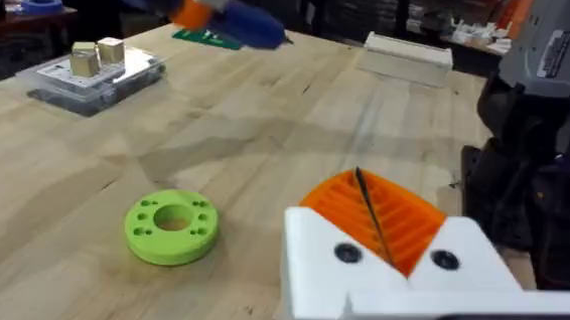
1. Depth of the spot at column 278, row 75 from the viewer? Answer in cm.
74.4 centimetres.
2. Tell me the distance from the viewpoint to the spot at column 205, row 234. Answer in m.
0.346 metres.
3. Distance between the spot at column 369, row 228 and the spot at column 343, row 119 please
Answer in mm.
509 millimetres.
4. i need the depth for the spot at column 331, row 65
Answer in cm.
82.7 centimetres.
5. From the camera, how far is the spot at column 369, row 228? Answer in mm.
127 millimetres.
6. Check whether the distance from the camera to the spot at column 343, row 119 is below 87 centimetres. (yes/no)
Yes.
